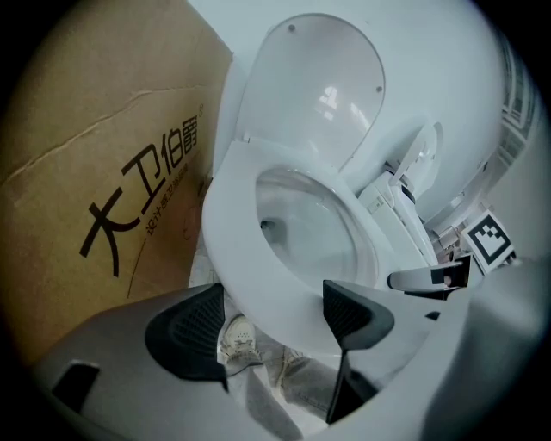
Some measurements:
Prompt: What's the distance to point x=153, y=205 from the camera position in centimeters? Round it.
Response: 16

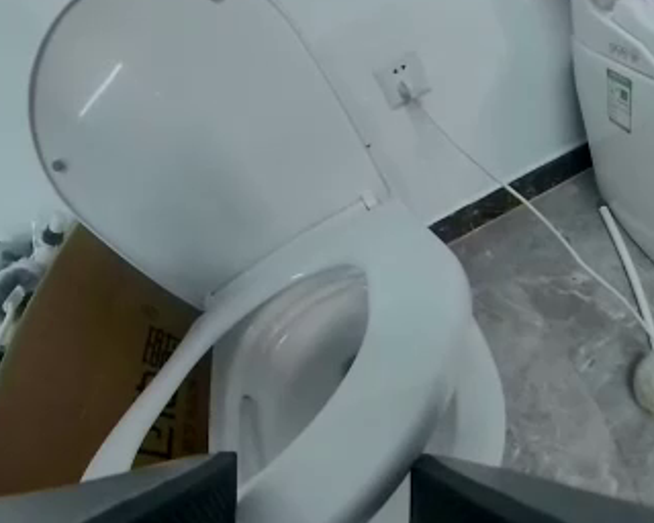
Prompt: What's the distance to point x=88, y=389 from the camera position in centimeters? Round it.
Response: 33

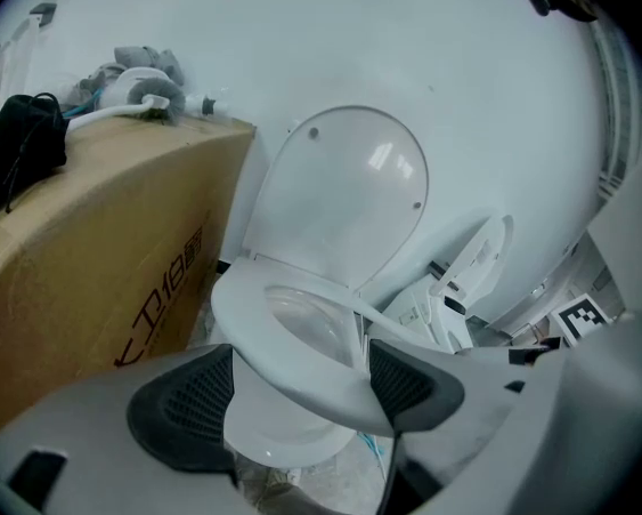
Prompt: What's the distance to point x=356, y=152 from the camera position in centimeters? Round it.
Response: 30

